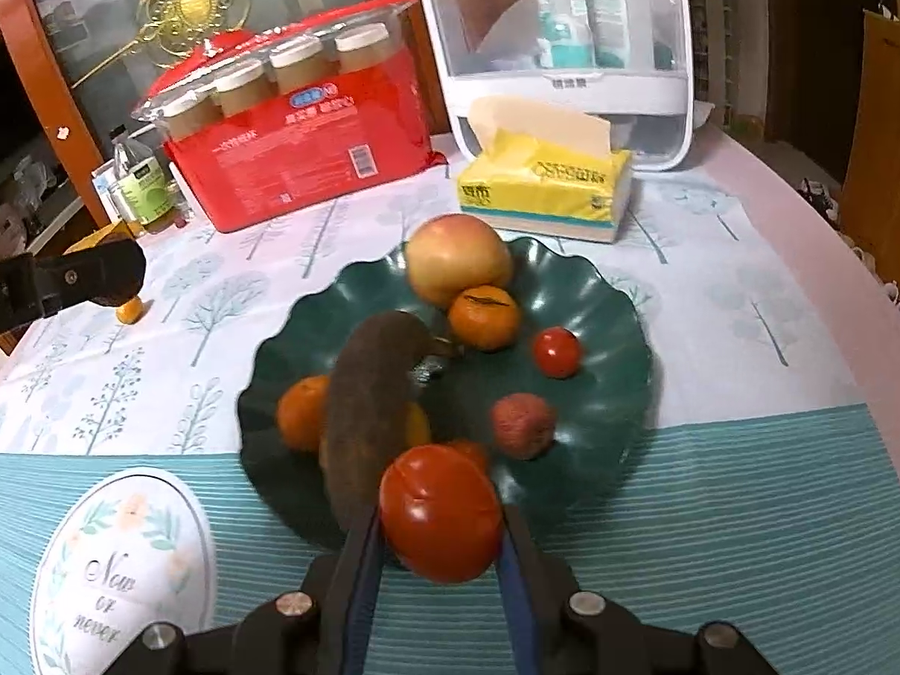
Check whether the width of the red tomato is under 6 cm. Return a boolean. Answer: true
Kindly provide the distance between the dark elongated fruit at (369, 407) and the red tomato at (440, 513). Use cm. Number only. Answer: 7.4
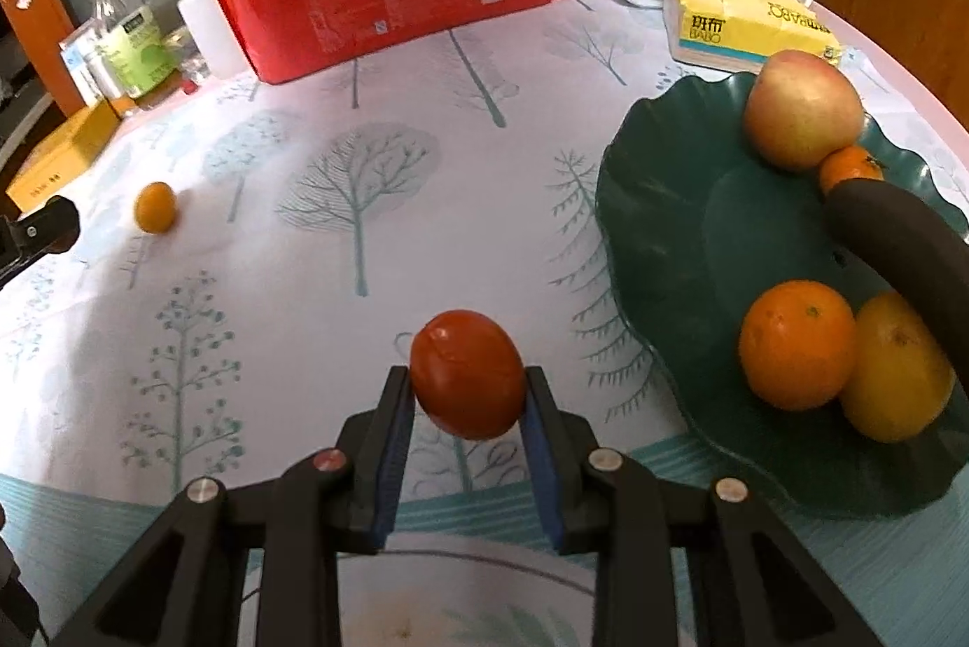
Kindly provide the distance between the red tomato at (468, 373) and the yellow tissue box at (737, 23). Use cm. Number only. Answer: 29.4
